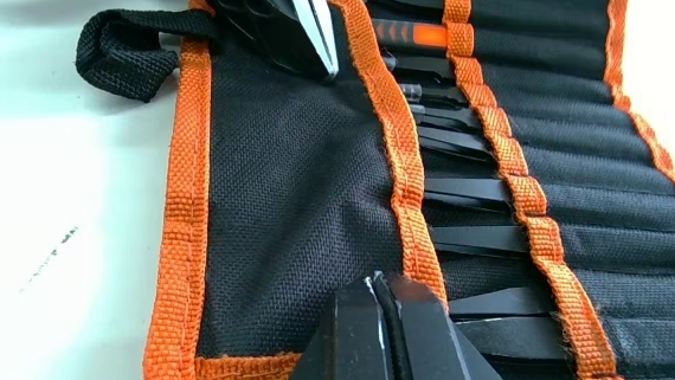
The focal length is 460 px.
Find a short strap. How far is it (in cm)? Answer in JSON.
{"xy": [128, 50], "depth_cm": 13.1}
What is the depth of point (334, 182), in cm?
11.8
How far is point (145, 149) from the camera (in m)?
0.13
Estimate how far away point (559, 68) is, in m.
0.18
